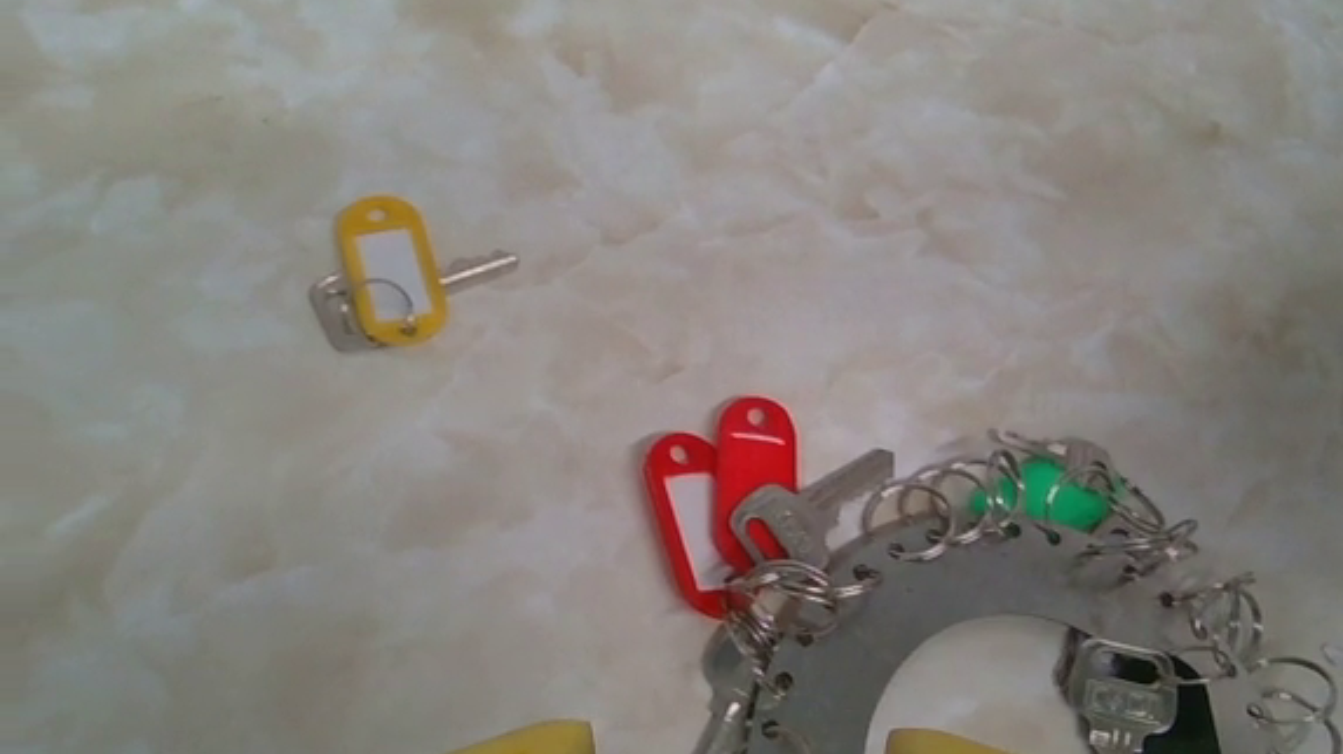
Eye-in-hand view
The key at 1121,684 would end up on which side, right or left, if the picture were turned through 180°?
left
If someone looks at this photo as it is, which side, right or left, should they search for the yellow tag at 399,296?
left
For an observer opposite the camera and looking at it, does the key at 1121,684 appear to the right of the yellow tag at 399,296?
no
